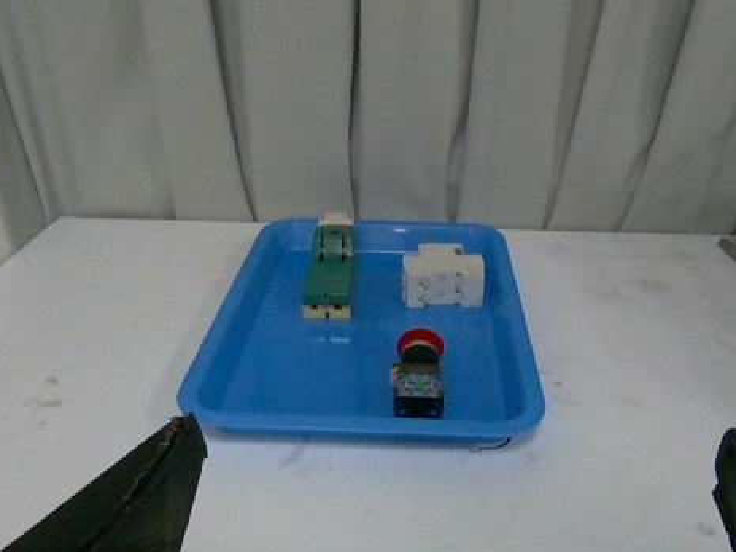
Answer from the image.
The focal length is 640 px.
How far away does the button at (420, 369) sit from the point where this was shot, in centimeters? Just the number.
47.7
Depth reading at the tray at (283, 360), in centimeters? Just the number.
54.0
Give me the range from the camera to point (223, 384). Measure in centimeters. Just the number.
49.9
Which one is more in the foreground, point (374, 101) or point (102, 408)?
point (102, 408)
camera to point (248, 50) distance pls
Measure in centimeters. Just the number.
63.9
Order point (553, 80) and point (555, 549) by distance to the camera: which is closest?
point (555, 549)
